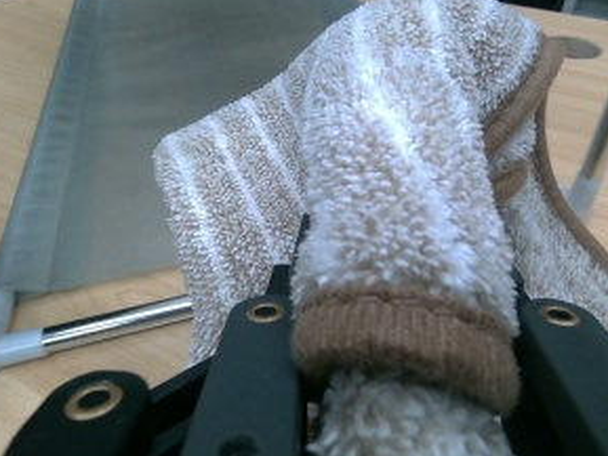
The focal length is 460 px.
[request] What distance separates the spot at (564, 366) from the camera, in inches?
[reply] 2.4
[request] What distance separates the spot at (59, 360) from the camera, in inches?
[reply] 7.2
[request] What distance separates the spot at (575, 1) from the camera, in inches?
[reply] 55.7
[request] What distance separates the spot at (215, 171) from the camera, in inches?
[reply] 4.8
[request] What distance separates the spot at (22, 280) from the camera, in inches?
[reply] 8.4
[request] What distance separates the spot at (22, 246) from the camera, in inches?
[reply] 9.0
